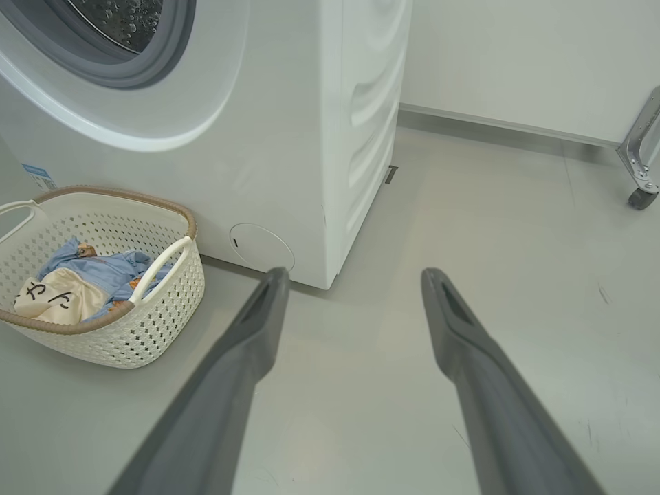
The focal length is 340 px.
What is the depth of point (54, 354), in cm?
49.6
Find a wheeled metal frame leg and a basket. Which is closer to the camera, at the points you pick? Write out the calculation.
Wheeled metal frame leg: at (645, 193), depth ≈ 76.1 cm
Basket: at (119, 221), depth ≈ 56.2 cm
Depths: 56.2 < 76.1
Closer to the camera: basket
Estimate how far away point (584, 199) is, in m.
0.807
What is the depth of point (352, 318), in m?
0.555
